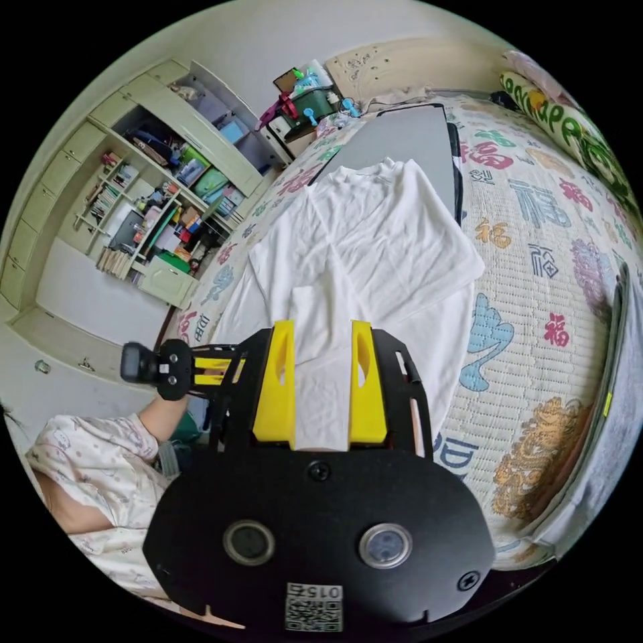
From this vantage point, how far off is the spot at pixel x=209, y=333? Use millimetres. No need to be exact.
about 784 mm
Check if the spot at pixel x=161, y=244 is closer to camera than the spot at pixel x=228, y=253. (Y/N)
N
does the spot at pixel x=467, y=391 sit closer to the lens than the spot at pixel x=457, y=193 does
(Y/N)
Y
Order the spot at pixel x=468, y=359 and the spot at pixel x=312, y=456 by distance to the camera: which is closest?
the spot at pixel x=312, y=456
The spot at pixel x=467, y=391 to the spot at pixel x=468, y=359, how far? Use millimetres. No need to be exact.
about 60 mm
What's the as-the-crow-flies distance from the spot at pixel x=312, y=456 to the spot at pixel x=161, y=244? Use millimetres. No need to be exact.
about 4174 mm
